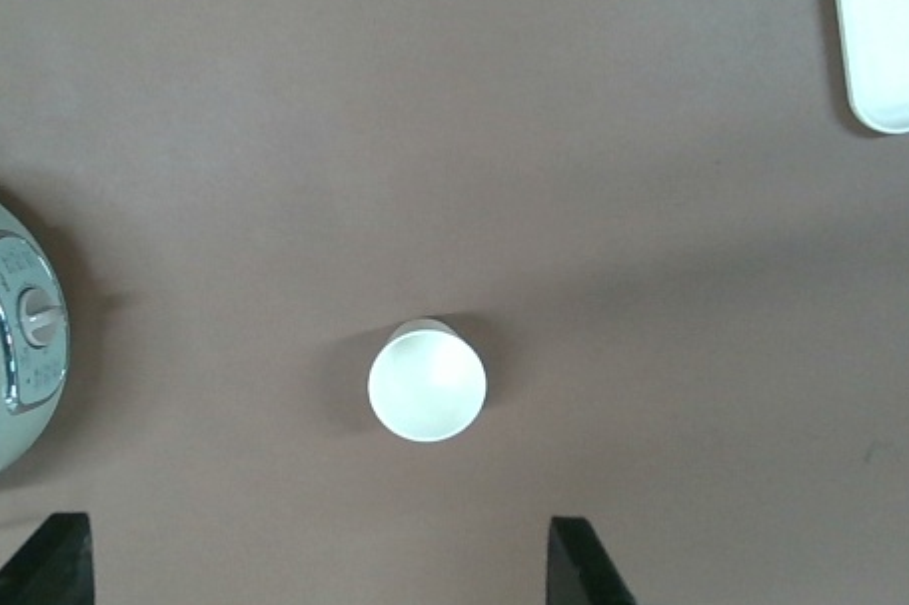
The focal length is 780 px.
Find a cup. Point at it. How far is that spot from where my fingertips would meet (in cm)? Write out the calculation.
Where the fingertips would meet: at (319, 558), depth ≈ 16.4 cm
Cup: at (426, 386), depth ≈ 51.1 cm
Forward = object depth − fingertip depth = 51.1 − 16.4 = 34.7 cm
Right of the fingertips ≈ 4.9 cm
Down from the fingertips ≈ 1.7 cm
Straight-line distance = √(forward² + right² + down²) = √(34.7² + 4.9² + 1.7²) = 35.1 cm
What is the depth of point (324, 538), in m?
0.62
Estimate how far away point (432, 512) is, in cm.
61.2
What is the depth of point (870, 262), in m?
0.57
